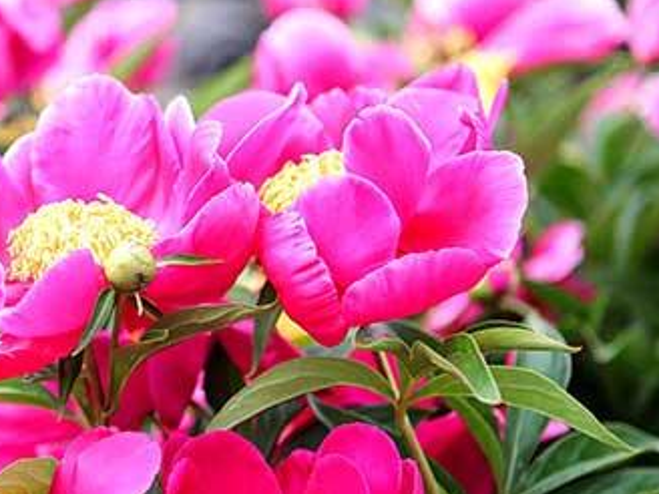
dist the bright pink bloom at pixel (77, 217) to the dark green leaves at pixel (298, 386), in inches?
Close to 4 inches.
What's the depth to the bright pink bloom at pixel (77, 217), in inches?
About 32 inches.
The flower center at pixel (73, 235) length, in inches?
It's about 2 inches long.
